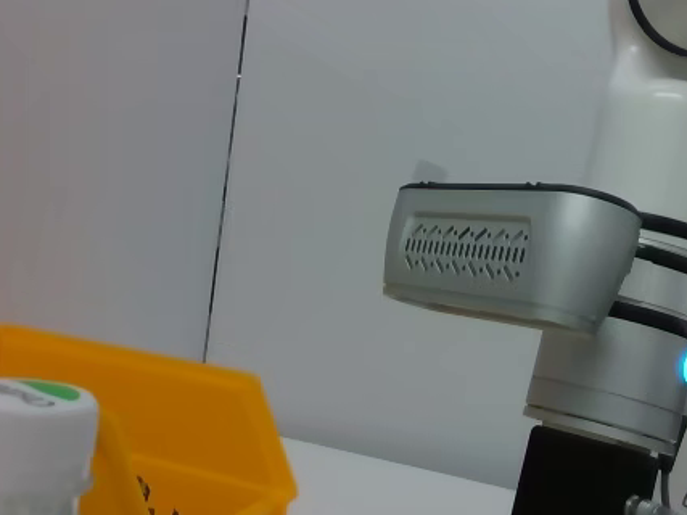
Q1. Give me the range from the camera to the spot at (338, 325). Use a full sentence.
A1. From the viewpoint of this photo, the spot at (338, 325) is 0.936 metres away.

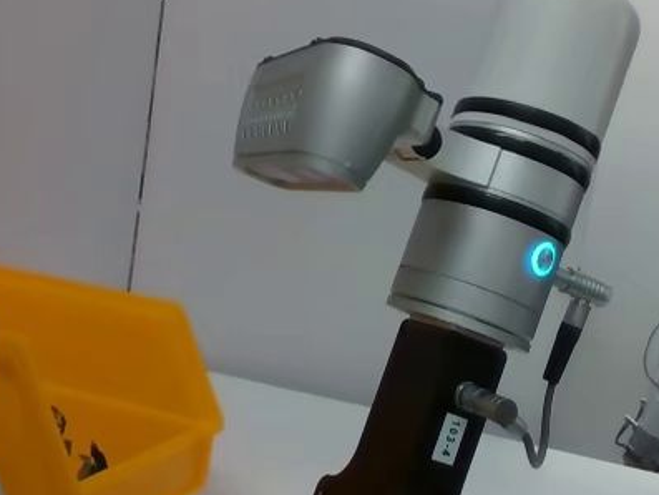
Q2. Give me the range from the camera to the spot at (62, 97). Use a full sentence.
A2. From the viewpoint of this photo, the spot at (62, 97) is 0.801 metres away.

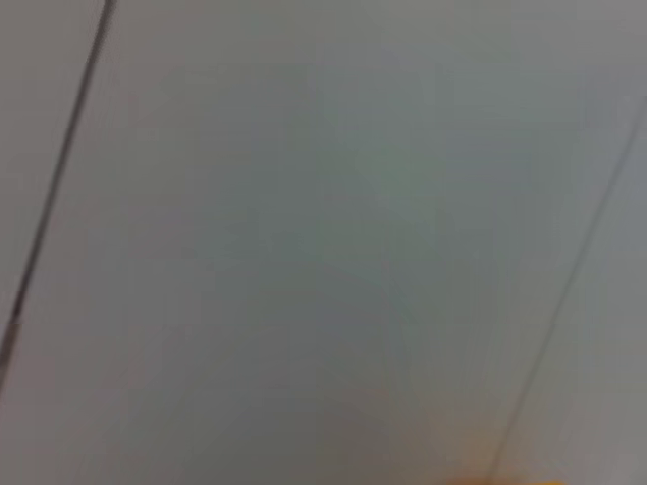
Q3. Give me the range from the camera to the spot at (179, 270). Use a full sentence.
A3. From the viewpoint of this photo, the spot at (179, 270) is 0.367 metres away.

